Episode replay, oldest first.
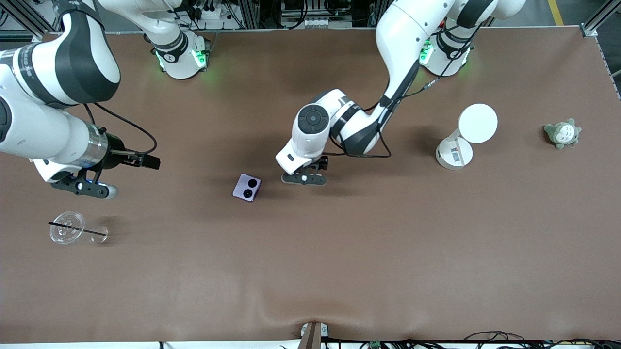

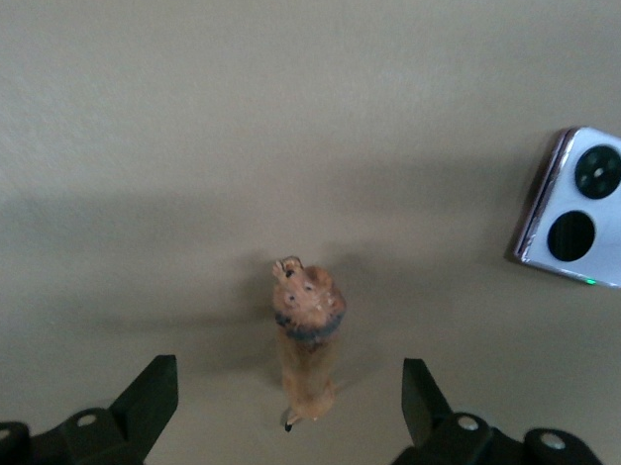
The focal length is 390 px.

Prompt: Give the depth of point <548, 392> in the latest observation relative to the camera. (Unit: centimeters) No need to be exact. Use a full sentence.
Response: Along the camera's viewing axis, point <548, 392> in the latest observation is 27cm out.

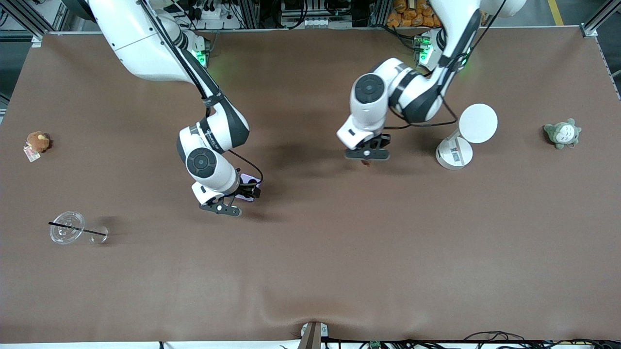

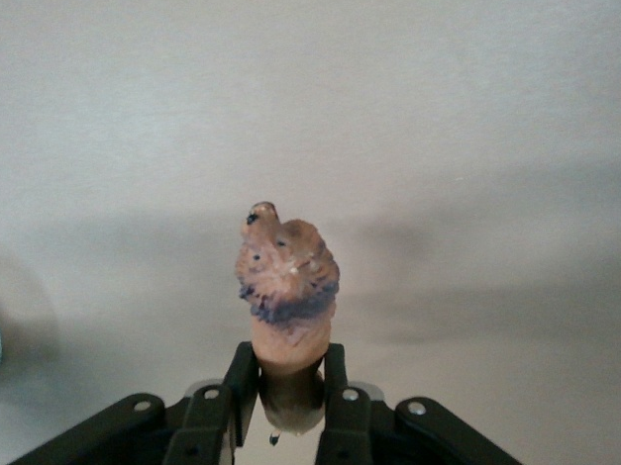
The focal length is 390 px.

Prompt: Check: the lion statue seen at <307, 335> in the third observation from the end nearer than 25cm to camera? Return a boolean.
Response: true

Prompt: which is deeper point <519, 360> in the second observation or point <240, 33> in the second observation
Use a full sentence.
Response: Of point <519, 360> in the second observation and point <240, 33> in the second observation, the more distant from the viewpoint is point <519, 360> in the second observation.

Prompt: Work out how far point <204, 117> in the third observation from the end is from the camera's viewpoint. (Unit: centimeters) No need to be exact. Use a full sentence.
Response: The z-distance from the camera to point <204, 117> in the third observation from the end is 21cm.

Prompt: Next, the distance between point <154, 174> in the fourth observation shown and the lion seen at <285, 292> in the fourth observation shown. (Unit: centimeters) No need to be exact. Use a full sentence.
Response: The Euclidean distance from point <154, 174> in the fourth observation shown to the lion seen at <285, 292> in the fourth observation shown measures 18cm.

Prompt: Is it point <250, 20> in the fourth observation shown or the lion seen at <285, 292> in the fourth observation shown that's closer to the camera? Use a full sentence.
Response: Of point <250, 20> in the fourth observation shown and the lion seen at <285, 292> in the fourth observation shown, the lower depth value goes to the lion seen at <285, 292> in the fourth observation shown.

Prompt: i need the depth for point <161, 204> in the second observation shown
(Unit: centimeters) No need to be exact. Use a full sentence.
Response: The z-distance from the camera to point <161, 204> in the second observation shown is 21cm.

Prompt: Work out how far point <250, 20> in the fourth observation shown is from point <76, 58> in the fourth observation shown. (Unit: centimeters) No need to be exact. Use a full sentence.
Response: Measured in 3D, the distance from point <250, 20> in the fourth observation shown to point <76, 58> in the fourth observation shown is 12cm.

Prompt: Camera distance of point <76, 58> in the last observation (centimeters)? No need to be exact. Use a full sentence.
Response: Point <76, 58> in the last observation has a depth from the camera of 24cm.

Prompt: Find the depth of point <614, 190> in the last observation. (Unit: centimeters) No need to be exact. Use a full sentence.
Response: Seen from the camera, point <614, 190> in the last observation lies at a depth of 22cm.

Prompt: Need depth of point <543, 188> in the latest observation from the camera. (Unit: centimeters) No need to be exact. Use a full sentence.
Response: Point <543, 188> in the latest observation has a depth from the camera of 22cm.

